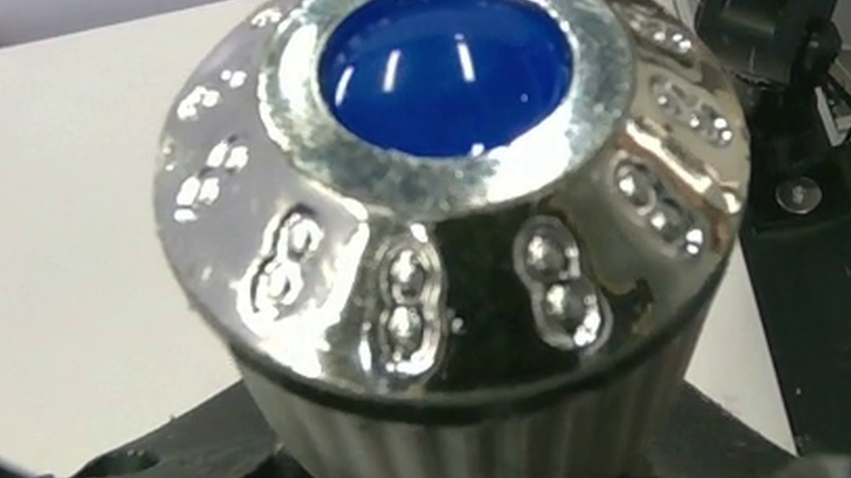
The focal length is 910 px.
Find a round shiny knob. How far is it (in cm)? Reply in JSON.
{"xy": [453, 168], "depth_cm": 5.8}
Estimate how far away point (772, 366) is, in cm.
57.0
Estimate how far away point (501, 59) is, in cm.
6.4
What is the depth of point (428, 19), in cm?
6.6
